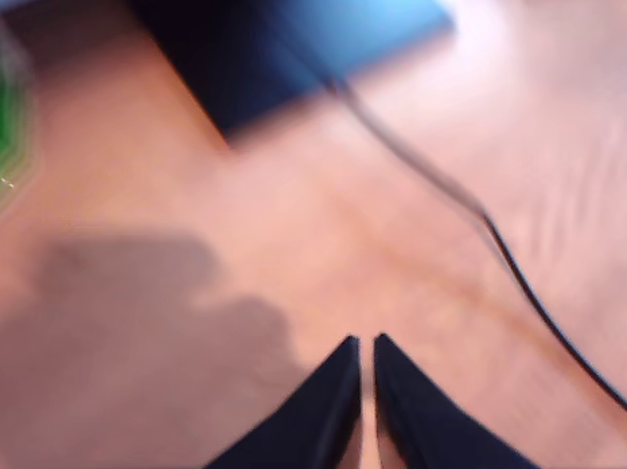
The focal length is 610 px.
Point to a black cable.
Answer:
(540,308)

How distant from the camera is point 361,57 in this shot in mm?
408

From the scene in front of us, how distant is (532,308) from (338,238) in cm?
12.1

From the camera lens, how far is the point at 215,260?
0.354m

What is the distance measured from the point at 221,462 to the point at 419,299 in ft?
0.904

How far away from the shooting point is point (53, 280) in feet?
1.133

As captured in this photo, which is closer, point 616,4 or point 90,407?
point 90,407

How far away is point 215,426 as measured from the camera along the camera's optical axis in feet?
1.045

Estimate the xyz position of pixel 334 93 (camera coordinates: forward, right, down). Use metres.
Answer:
(0.400, 0.014, -0.094)

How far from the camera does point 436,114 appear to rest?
15.80 inches

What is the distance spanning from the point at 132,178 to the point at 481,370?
0.232 m

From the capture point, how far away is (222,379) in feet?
1.075

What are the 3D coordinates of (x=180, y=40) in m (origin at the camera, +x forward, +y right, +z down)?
(0.402, -0.086, -0.126)

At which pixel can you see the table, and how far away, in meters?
(217,215), 0.365 meters

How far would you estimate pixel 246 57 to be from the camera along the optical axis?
40.1 centimetres

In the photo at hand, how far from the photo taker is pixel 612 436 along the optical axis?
1.059ft

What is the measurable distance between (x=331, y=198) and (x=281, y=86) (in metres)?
0.083

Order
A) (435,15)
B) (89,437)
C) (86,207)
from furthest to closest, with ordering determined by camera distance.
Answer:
(435,15) → (86,207) → (89,437)

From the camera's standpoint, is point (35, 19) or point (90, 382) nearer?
point (90, 382)
